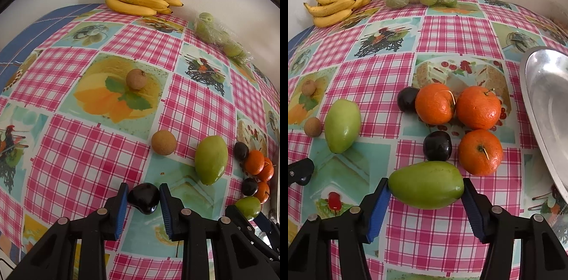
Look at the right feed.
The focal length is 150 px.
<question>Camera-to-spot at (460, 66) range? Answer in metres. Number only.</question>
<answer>0.162</answer>
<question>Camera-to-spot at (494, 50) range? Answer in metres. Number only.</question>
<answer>0.170</answer>
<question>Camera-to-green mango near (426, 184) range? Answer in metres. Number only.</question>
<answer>0.095</answer>
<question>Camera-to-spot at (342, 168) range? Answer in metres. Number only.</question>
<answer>0.134</answer>
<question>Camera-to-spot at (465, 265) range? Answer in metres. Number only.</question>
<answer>0.096</answer>
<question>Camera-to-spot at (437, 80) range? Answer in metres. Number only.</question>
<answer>0.158</answer>
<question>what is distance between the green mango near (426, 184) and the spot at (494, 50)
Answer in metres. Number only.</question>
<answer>0.197</answer>
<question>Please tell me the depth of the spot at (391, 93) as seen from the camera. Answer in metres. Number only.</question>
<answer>0.158</answer>
